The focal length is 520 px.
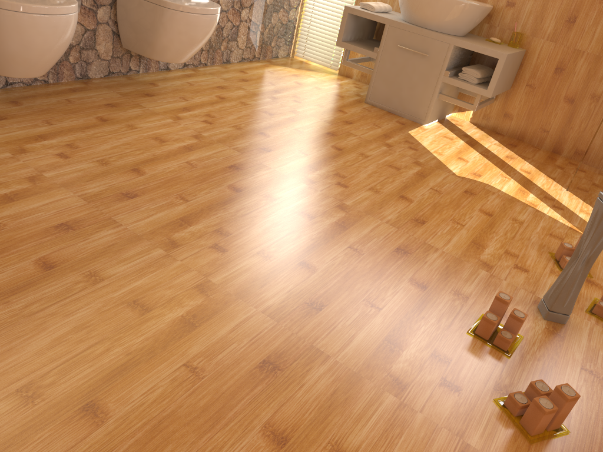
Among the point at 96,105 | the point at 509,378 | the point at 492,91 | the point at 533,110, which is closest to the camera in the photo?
the point at 509,378

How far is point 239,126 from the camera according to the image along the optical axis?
9.08 ft

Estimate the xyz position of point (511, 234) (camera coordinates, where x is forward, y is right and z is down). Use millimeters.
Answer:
(2296, 923, 38)

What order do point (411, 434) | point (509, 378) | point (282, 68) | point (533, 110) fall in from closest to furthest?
point (411, 434) < point (509, 378) < point (533, 110) < point (282, 68)

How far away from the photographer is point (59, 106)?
2.50 meters

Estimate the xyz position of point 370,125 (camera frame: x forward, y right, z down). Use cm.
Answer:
(325, 43, -63)

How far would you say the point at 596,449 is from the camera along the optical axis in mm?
1309

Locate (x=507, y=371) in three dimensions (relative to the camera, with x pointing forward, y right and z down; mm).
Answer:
(1500, 591, 417)

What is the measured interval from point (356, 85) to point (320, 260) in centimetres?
258

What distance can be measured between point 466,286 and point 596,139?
4.76ft

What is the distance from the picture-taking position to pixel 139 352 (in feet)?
4.20

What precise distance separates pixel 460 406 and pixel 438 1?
8.58ft

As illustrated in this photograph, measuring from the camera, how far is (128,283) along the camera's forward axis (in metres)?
1.49

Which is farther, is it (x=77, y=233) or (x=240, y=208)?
(x=240, y=208)

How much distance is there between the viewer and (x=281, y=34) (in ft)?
13.7

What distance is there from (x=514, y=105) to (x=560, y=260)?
1.81m

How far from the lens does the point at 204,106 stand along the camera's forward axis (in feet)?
9.58

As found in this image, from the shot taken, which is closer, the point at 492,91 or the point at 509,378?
the point at 509,378

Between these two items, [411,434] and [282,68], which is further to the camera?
[282,68]

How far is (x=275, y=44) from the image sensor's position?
4161mm

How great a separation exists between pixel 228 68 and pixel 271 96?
1.91 ft

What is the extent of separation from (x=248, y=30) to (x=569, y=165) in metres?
2.40

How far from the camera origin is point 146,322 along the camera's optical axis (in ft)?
4.50
